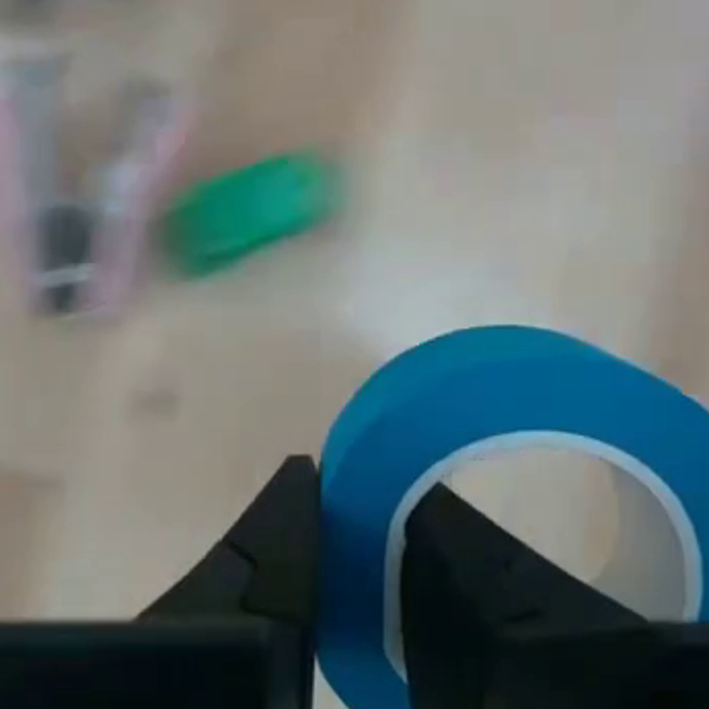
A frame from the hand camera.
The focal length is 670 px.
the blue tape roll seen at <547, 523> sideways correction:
60 millimeters right
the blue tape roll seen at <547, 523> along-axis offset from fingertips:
59 millimeters
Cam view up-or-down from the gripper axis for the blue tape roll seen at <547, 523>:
Down
